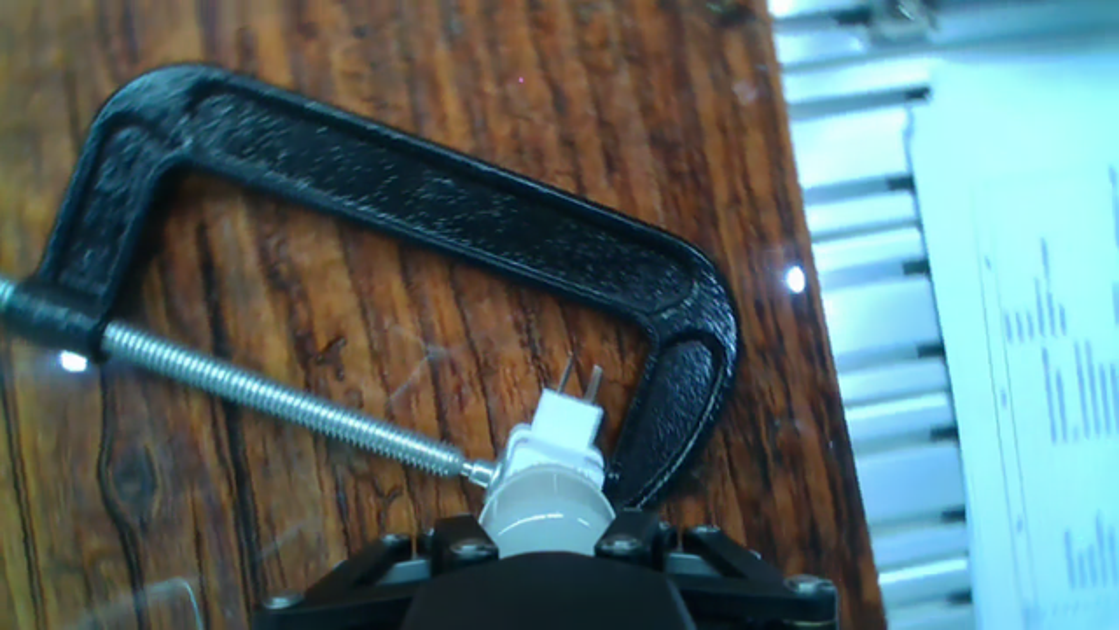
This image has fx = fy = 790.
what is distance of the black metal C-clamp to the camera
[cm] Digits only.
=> 33.2
